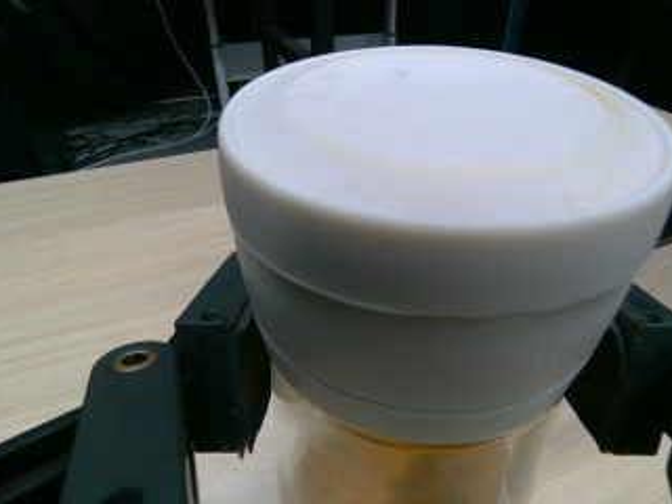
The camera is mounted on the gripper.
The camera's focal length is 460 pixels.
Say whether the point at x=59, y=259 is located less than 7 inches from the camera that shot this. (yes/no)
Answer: No.
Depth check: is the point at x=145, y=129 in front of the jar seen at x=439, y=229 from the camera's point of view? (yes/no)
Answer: No.
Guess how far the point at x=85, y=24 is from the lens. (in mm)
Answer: 1787 millimeters.
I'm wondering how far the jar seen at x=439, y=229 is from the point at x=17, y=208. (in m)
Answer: 0.432 meters.
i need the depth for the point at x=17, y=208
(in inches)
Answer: 15.2 inches.
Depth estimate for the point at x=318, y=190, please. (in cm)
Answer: 5.2 centimeters.
